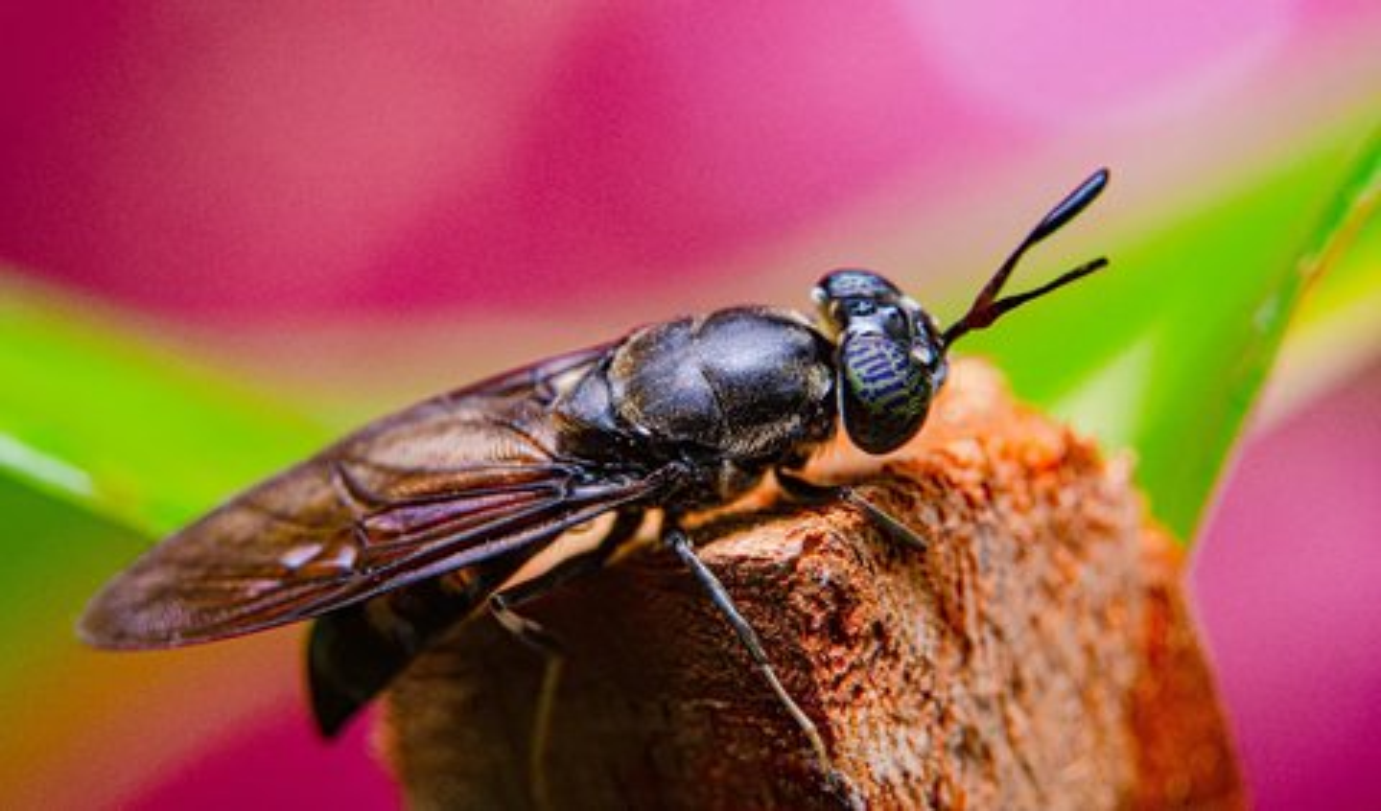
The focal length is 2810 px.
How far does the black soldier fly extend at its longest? 0.9 inches
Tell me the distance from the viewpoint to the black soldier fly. 2.3 inches
